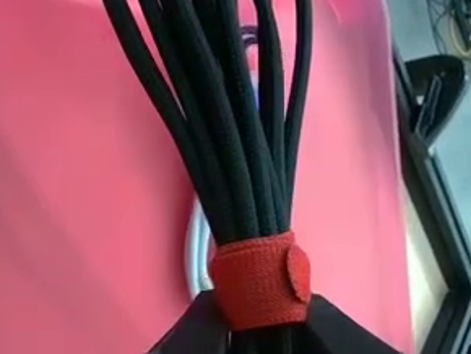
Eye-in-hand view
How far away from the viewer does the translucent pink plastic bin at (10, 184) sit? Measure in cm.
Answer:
Around 17 cm.
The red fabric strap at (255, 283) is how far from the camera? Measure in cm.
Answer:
Around 9 cm.
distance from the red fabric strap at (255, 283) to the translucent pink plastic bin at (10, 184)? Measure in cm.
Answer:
Around 12 cm.
